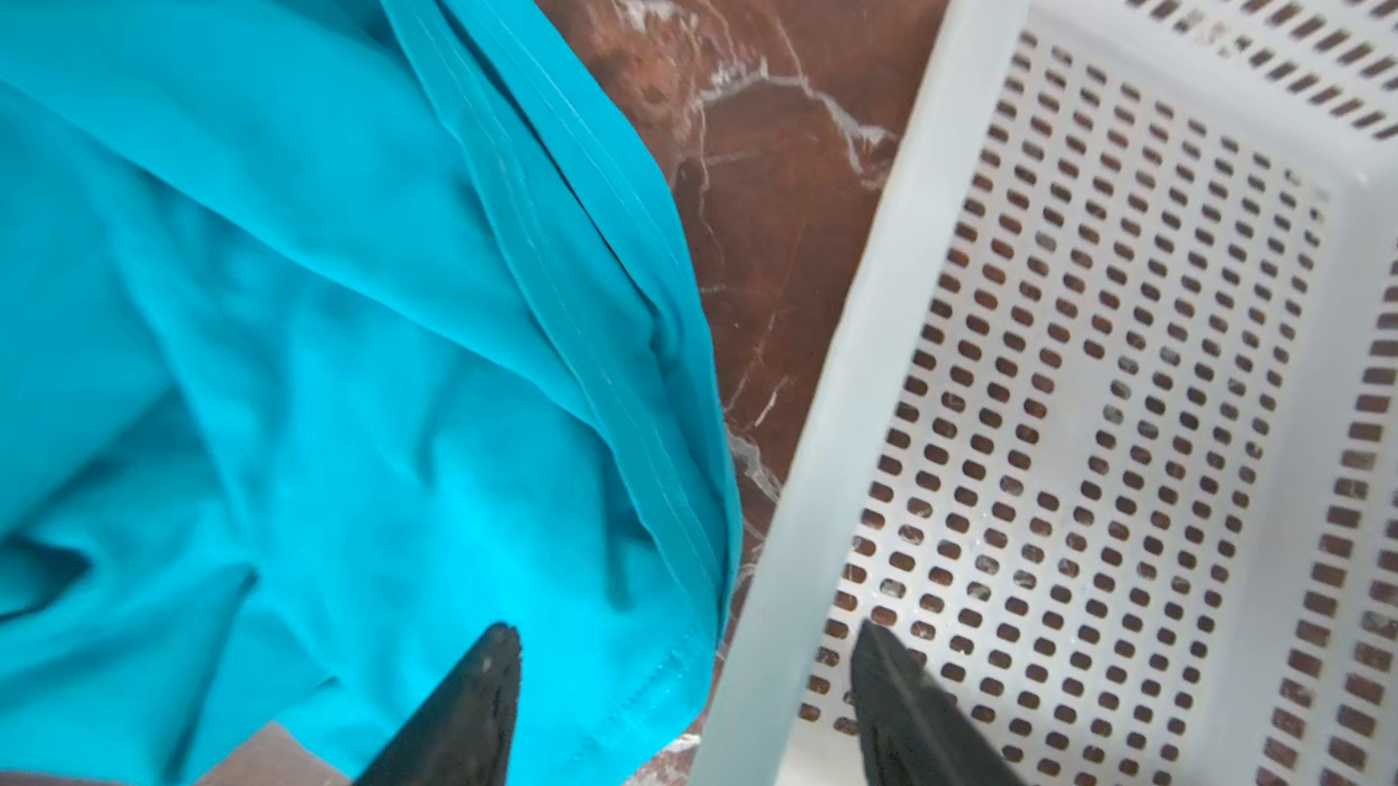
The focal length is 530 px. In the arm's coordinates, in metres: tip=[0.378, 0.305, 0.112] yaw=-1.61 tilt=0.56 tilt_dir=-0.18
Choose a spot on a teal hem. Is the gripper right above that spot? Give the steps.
Teal hem: at (616, 458)
Spot straight below the gripper: (659, 555)
Offset right in the picture ≈ -0.012 m
Offset up in the picture ≈ 0.026 m
Picture right, in the arm's axes = (cos(yaw), sin(yaw)) = (cos(-1.61), sin(-1.61)) = (-0.039, -0.999)
Picture up, in the arm's axes = (-sin(yaw), cos(yaw)) = (0.999, -0.039)
Move = offset right × picture right + offset up × picture up = -0.012 × (-0.039, -0.999) + 0.026 × (0.999, -0.039) = (0.026, 0.011) m
Target = tip + move = (0.378, 0.305) + (0.026, 0.011) = (0.404, 0.316) m
Length of the move = √(0.026² + 0.011²) = 0.028 m
Lined up (within 0.02 m)? 0.028 ≥ 0.02, so no
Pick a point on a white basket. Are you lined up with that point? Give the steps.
White basket: at (869, 327)
Spot straight below the gripper: (659, 555)
Offset right in the picture ≈ 0.031 m
Offset up in the picture ≈ 0.052 m
Picture right, in the arm's axes = (cos(yaw), sin(yaw)) = (cos(-1.61), sin(-1.61)) = (-0.039, -0.999)
Picture up, in the arm's axes = (-sin(yaw), cos(yaw)) = (0.999, -0.039)
Move = offset right × picture right + offset up × picture up = 0.031 × (-0.039, -0.999) + 0.052 × (0.999, -0.039) = (0.051, -0.033) m
Target = tip + move = (0.378, 0.305) + (0.051, -0.033) = (0.429, 0.272) m
Length of the move = √(0.051² + (-0.033)²) = 0.061 m
Lined up (within 0.02 m)? 0.061 ≥ 0.02, so no
